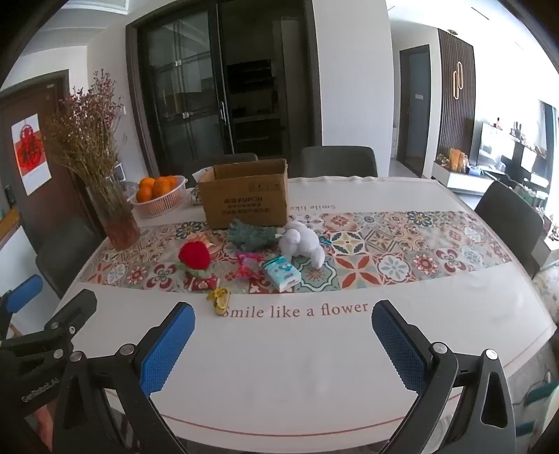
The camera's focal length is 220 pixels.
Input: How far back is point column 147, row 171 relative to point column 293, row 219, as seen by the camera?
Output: Approx. 40.5 inches
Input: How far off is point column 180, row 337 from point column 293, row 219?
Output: Approx. 21.7 inches
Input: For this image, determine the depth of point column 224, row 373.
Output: Approx. 11.3 inches
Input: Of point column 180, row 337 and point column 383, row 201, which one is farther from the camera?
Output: Point column 383, row 201
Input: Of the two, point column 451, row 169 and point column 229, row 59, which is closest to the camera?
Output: Point column 229, row 59
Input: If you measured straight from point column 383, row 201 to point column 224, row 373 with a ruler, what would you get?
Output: Approx. 26.8 inches
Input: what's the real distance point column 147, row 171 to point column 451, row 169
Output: Approx. 131.7 inches
